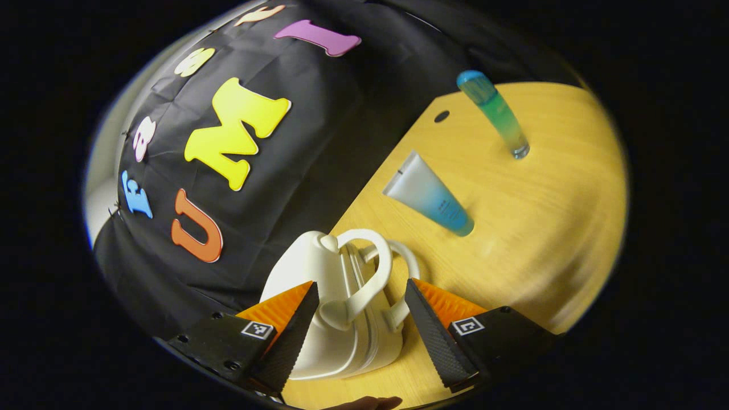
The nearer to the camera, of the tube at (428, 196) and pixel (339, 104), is the tube at (428, 196).
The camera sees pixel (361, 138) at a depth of 19.7 in.
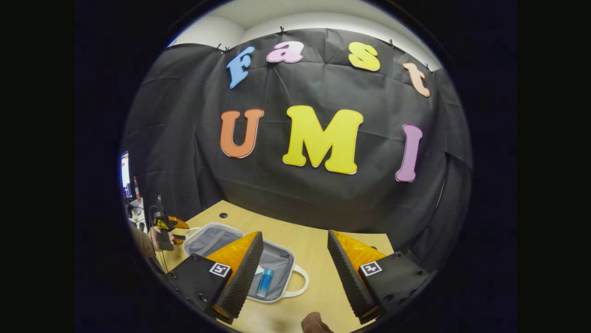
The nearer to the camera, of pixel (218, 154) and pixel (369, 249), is pixel (369, 249).
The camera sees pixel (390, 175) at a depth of 23.8 in.
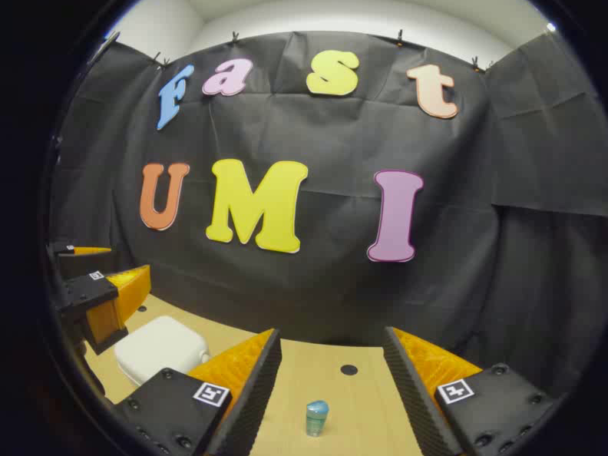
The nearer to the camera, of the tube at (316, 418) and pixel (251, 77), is the tube at (316, 418).
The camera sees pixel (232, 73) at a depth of 31.7 in.
